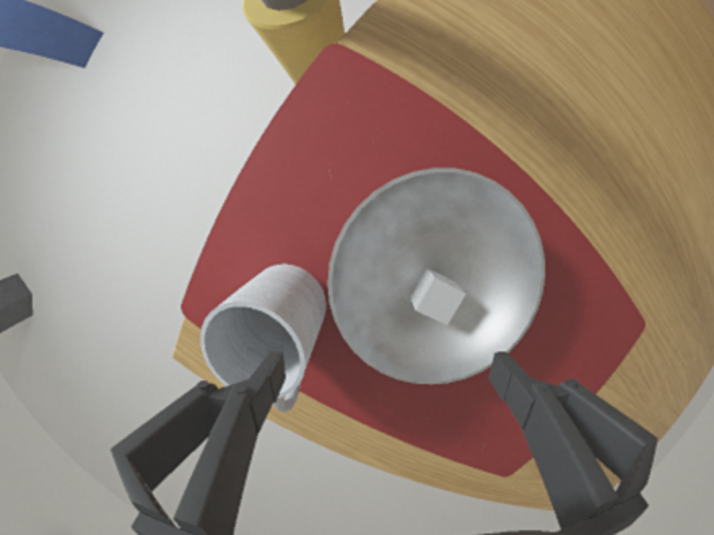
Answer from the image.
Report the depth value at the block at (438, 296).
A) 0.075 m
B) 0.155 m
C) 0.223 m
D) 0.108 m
C

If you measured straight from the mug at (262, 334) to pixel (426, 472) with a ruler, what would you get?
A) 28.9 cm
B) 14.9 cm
A

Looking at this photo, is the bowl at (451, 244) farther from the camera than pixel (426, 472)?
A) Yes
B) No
B

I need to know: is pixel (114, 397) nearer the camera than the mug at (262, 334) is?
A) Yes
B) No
B

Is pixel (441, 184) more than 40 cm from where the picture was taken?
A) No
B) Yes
A

